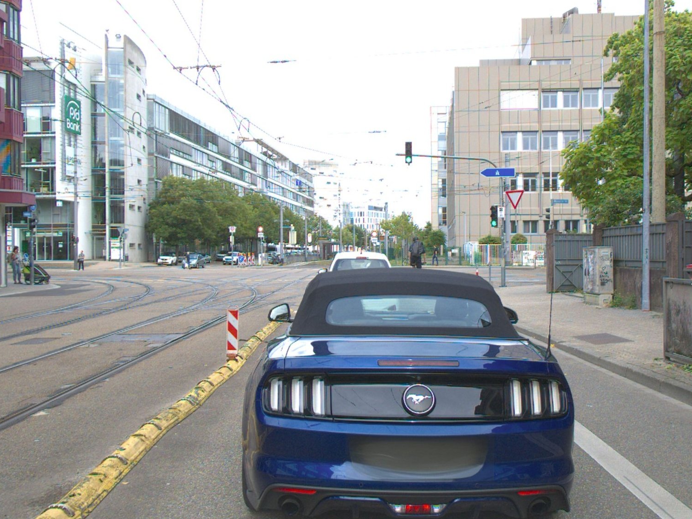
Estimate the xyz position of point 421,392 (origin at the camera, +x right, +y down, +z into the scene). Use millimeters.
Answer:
(367, 616, 3592)

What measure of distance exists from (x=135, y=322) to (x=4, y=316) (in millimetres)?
4167

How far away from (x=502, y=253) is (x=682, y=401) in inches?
2624

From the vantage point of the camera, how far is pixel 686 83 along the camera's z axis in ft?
78.4

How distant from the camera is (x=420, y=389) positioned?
353cm

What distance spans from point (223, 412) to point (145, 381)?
6.68 ft

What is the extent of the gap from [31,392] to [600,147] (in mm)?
22788

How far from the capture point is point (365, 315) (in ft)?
16.9

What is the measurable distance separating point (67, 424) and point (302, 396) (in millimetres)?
3864

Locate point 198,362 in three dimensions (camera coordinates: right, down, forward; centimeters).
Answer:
(-199, 134, 1022)

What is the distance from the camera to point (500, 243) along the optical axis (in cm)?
7325

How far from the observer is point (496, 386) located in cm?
358

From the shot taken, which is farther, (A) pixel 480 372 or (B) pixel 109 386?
(B) pixel 109 386

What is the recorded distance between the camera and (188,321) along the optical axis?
16352mm

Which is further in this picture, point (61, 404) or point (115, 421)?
point (61, 404)

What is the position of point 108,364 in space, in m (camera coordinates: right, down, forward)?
(-3.21, 1.35, 10.26)

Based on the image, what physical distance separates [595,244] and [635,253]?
215cm

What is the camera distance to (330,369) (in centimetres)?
354

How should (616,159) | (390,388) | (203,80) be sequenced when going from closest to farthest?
(390,388)
(203,80)
(616,159)

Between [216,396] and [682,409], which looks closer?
[682,409]

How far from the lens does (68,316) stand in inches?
712

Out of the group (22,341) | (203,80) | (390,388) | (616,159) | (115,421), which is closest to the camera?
(390,388)

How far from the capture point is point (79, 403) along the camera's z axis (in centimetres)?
762
